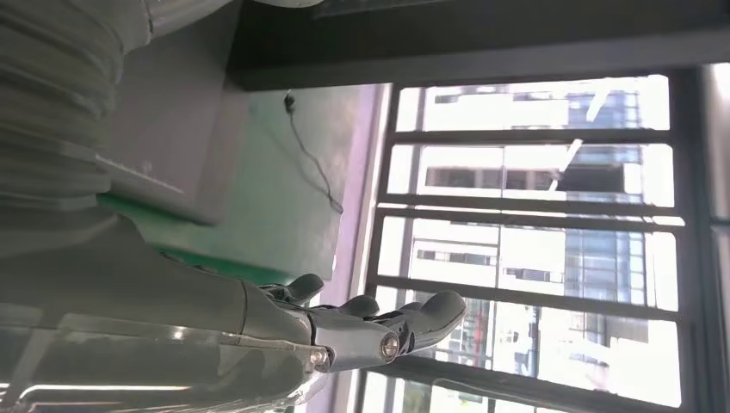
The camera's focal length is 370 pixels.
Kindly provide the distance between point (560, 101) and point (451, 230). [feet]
roughly 3.3 feet
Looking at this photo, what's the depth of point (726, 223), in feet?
I'd estimate 5.7 feet.
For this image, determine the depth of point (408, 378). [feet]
I'd estimate 7.3 feet.
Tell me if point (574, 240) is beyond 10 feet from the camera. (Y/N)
N.
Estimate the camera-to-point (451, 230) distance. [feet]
Its depth is about 7.6 feet.
